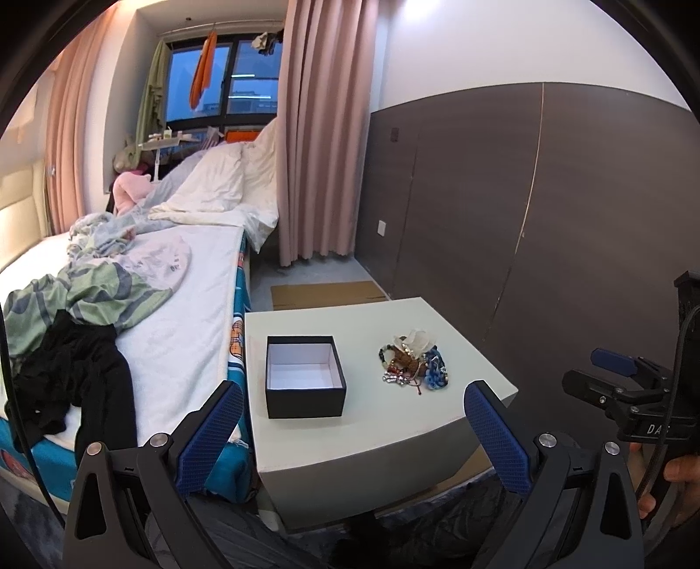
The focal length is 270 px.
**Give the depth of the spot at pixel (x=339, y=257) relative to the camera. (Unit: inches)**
About 85.2 inches

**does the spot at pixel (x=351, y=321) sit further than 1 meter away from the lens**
No

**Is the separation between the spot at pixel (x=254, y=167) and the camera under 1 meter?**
No

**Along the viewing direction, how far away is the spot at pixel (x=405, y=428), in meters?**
About 0.343 meters

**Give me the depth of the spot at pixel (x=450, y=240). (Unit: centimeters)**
About 108.0 centimeters

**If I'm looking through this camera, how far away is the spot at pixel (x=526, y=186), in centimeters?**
About 67.0 centimeters

